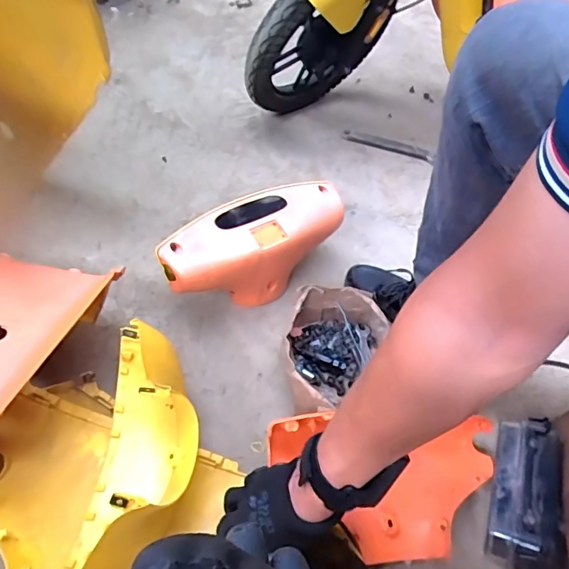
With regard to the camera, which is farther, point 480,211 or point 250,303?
point 250,303

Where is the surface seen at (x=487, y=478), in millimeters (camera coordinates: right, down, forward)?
(260, 249, 595)

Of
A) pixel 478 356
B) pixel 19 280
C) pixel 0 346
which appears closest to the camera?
pixel 478 356

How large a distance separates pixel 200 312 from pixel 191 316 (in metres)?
0.016

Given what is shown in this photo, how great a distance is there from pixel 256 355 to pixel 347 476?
1.191 feet

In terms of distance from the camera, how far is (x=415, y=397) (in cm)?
31.2

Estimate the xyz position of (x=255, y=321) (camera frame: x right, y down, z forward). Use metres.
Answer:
(-0.048, 0.061, 0.763)

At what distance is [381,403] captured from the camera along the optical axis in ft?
1.070

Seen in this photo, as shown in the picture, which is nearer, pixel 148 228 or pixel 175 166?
pixel 148 228

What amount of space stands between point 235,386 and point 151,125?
2.410ft

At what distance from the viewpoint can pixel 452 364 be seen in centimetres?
29.5

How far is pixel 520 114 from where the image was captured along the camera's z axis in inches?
14.89

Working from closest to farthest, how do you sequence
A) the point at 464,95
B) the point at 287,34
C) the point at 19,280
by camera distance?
the point at 464,95 → the point at 19,280 → the point at 287,34

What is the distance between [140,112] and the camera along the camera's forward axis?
1.165m

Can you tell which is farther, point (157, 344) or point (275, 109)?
point (275, 109)

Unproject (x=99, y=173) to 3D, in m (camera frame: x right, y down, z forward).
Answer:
(-0.389, -0.234, 0.977)

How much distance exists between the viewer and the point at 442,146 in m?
0.488

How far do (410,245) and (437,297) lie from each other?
0.633 metres

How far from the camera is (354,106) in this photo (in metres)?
1.207

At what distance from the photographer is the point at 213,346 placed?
72.9cm

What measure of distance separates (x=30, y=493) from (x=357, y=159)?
0.891 m

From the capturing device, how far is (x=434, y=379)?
0.302 meters

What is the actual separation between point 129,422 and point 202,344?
172mm
